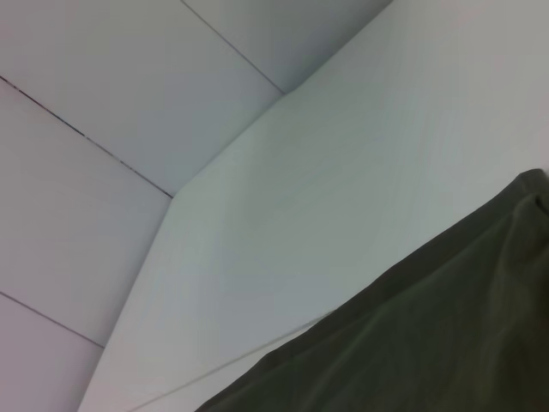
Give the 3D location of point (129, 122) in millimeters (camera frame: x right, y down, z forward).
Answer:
(-301, -173, 1051)

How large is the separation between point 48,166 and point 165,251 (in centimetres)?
28.0

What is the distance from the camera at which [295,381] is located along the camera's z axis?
0.444m

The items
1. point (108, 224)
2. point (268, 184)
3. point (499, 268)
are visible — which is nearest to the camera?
point (499, 268)

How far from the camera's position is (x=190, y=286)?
0.791m

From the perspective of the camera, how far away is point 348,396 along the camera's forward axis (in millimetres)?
384

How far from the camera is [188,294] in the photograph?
0.775 metres

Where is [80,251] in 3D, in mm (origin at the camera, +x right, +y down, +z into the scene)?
(-385, 83, 1011)

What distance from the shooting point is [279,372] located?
0.471 meters

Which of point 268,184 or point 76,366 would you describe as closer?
point 268,184

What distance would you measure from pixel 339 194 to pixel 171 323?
340 millimetres

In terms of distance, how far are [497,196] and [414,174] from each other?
111mm

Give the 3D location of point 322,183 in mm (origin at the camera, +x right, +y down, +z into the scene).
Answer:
(53, -31, 636)

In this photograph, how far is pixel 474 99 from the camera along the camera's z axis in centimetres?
48.6

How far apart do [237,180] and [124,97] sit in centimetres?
29.5

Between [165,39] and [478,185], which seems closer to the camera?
[478,185]

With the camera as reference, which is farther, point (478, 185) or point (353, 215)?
point (353, 215)

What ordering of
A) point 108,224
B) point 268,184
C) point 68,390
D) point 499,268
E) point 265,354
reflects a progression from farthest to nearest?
point 108,224 → point 68,390 → point 268,184 → point 265,354 → point 499,268

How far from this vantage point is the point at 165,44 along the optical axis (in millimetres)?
928

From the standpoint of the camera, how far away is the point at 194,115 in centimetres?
103.4

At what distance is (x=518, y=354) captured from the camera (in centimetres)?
29.5

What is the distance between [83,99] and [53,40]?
0.403ft

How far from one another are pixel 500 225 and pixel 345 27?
0.603 m
